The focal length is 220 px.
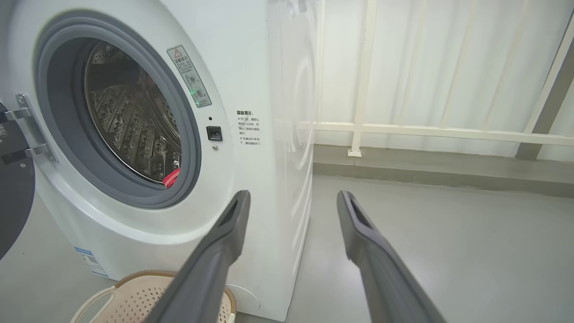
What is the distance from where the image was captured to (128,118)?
2.237 ft

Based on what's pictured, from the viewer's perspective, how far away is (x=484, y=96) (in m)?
1.067

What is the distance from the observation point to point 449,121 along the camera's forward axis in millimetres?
1157

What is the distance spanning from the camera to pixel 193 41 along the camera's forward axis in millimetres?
263

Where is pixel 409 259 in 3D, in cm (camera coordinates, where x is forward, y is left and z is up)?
(71.1, -39.7, -26.1)

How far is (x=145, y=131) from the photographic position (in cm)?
72.4

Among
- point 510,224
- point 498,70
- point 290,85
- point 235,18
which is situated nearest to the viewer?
point 235,18

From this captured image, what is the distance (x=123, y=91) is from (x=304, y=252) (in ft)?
2.537

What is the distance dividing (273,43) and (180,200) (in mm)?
329

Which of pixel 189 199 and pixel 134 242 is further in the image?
pixel 134 242

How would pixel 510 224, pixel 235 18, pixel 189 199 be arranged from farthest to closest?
1. pixel 510 224
2. pixel 189 199
3. pixel 235 18

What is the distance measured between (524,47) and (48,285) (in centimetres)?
208.5

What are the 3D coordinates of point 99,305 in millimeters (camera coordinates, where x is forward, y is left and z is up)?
(574, 515, -344)

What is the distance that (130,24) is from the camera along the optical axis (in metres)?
0.287

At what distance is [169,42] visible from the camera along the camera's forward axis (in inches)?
11.31

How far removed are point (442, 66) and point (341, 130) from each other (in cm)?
57.3

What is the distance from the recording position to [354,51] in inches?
44.11

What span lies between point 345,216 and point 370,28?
1.180 meters

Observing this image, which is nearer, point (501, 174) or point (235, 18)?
point (235, 18)

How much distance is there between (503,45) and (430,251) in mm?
1032

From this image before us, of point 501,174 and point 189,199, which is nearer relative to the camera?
point 189,199

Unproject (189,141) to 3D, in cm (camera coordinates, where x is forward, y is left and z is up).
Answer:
(35.2, 15.8, 6.2)

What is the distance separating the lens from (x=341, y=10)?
105.6cm
